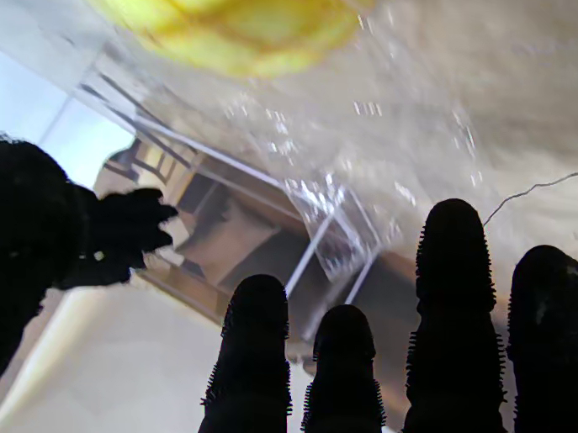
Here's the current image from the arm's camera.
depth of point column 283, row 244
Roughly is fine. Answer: 33 in
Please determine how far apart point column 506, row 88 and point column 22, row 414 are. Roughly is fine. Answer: 46 in
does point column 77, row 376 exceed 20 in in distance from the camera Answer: yep
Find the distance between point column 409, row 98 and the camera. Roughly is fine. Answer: 8 in
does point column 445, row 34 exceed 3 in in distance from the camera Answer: yep
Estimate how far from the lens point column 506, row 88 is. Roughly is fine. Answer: 7 in
